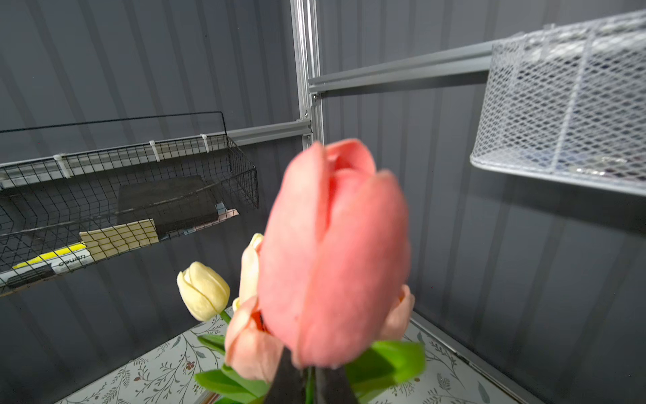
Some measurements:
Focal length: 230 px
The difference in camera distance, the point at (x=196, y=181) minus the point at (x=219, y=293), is 27 centimetres.
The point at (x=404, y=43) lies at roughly 36 centimetres from the camera.
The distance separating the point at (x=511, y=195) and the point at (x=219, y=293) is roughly 37 centimetres.
